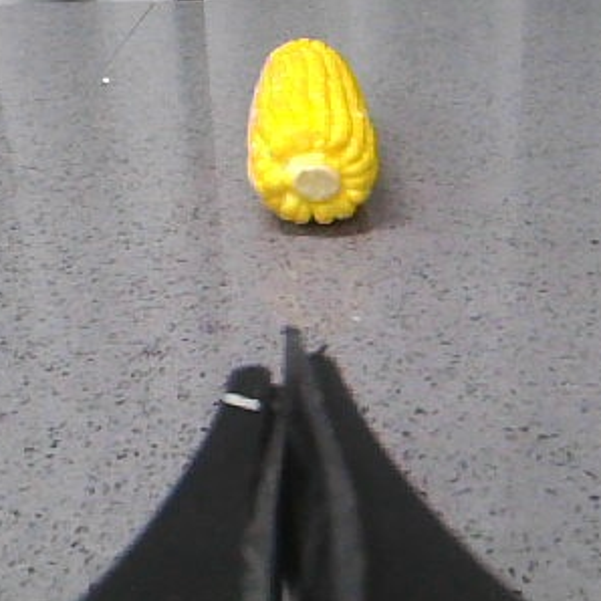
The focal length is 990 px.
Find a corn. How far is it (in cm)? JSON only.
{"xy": [315, 130], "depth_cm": 36.9}
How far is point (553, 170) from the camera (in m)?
0.429
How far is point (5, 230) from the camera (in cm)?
39.4
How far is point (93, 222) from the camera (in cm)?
39.9
